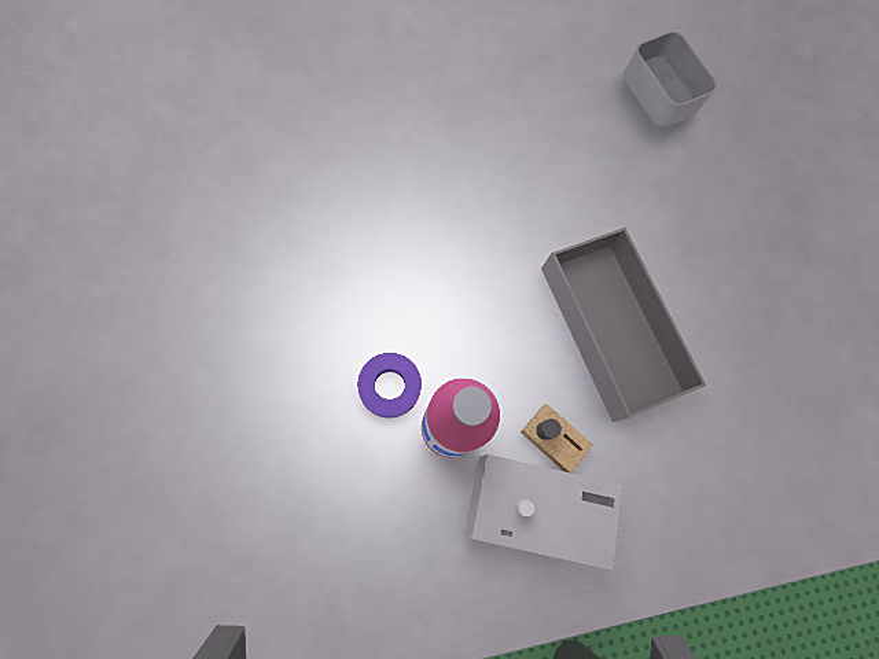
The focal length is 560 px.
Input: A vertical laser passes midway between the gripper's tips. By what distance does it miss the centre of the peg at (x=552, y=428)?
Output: 173 mm
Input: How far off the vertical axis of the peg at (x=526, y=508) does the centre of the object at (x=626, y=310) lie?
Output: 230 mm
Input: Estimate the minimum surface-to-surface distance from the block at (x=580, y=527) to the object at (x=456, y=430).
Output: 11 mm
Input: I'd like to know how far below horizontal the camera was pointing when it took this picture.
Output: 74 deg
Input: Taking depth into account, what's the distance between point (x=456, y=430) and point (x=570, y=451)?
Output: 181 mm
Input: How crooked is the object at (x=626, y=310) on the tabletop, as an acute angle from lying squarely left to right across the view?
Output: 68 deg
